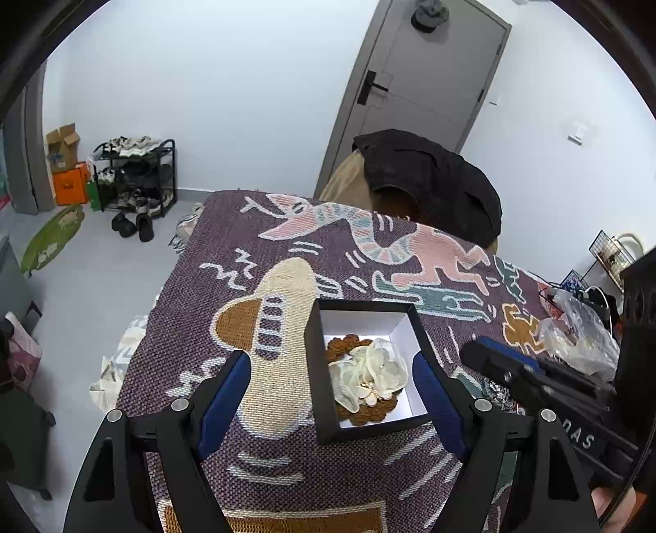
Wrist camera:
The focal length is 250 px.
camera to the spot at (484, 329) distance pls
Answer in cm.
approx. 34.8 centimetres

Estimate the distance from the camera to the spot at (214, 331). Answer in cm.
approx. 23.0 centimetres

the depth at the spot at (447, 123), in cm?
approx. 131.0 centimetres

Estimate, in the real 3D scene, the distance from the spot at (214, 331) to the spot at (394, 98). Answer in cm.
approx. 161.6 centimetres

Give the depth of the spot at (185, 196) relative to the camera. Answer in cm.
approx. 154.3 centimetres

